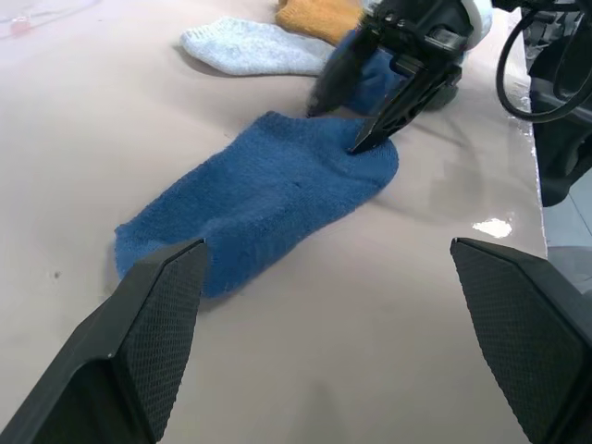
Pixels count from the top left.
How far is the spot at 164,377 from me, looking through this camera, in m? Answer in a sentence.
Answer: In camera coordinates, the spot at 164,377 has a depth of 0.071 metres.
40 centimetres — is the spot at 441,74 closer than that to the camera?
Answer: yes
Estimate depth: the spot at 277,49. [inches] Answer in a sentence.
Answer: Measured from the camera, the spot at 277,49 is 11.1 inches away.
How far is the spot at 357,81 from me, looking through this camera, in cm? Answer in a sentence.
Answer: The estimated depth of the spot at 357,81 from the camera is 24.6 centimetres.
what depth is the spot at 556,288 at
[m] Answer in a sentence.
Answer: The distance from the camera to the spot at 556,288 is 0.066 metres.
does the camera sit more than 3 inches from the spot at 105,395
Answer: no
